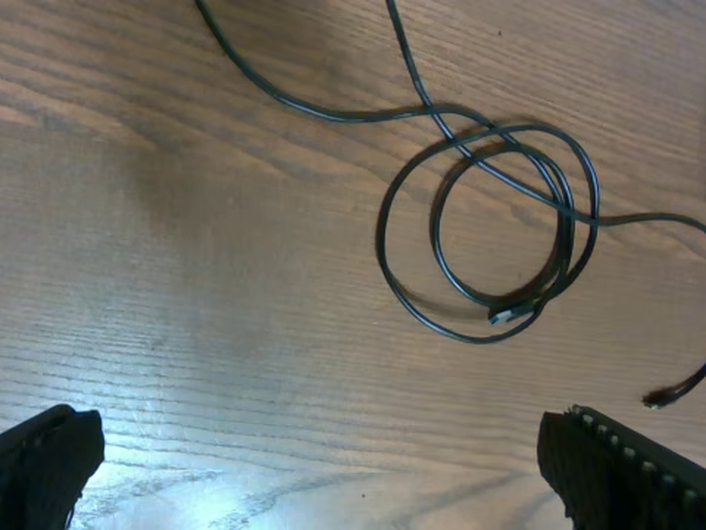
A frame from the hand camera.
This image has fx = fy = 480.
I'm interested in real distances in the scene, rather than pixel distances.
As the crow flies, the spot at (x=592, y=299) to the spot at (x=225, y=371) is 279mm.
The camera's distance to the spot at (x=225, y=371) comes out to 279mm.
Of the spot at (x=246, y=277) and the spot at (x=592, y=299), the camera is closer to the spot at (x=246, y=277).
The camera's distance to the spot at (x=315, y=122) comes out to 295mm.
